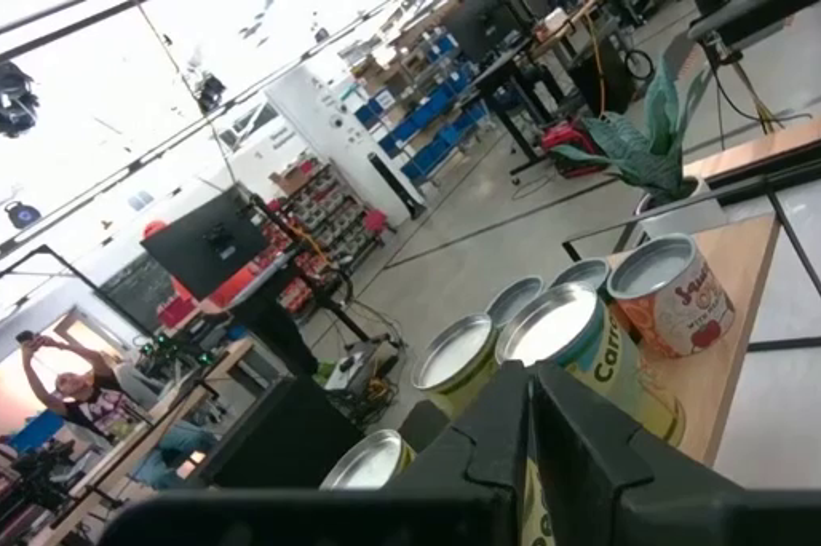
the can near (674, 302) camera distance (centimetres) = 31.9
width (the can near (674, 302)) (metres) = 0.057
